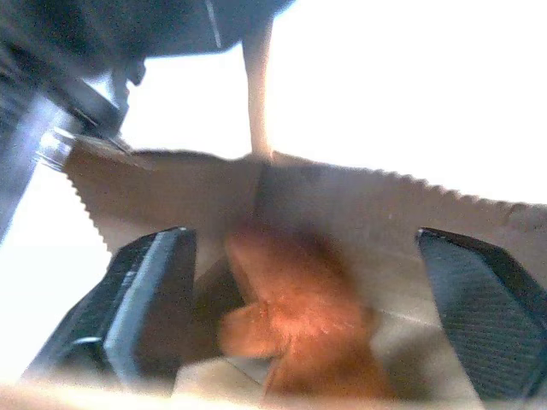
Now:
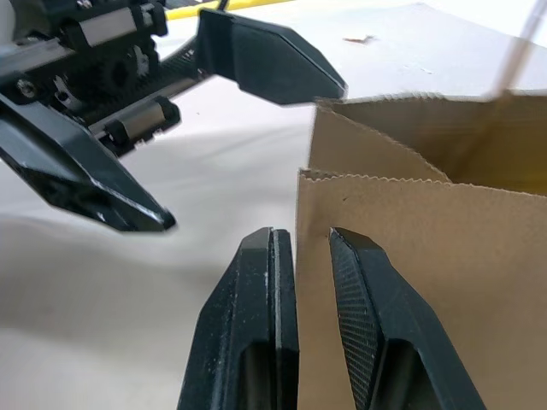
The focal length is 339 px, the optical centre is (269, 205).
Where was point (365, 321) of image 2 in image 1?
on the gripper
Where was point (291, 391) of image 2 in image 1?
on the gripper
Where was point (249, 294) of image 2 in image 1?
on the gripper
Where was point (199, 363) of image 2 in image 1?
on the gripper
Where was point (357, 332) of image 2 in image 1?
on the gripper
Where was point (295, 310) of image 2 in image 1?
on the gripper
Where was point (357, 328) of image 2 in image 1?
on the gripper
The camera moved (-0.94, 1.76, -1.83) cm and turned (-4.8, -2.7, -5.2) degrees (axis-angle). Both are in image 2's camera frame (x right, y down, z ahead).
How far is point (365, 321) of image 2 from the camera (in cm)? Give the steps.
Same point in image 1: it moves with the camera, so can't triangulate
Depth by eye ≈ 6.5 cm
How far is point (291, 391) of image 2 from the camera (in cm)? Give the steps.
Same point in image 1: it moves with the camera, so can't triangulate
Depth by eye ≈ 6.0 cm
